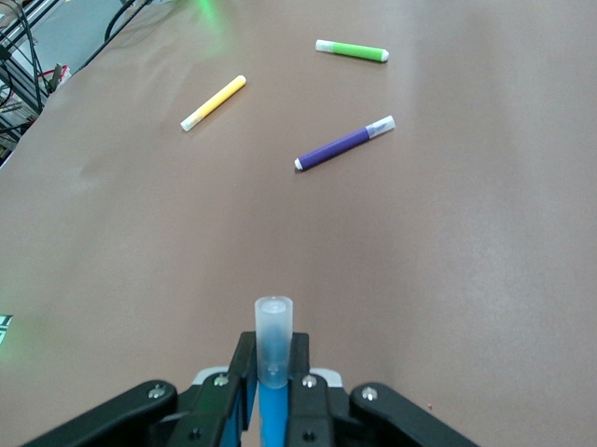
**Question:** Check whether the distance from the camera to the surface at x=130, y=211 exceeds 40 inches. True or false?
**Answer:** false

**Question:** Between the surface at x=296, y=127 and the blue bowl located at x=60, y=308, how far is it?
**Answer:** I don't see a blue bowl.

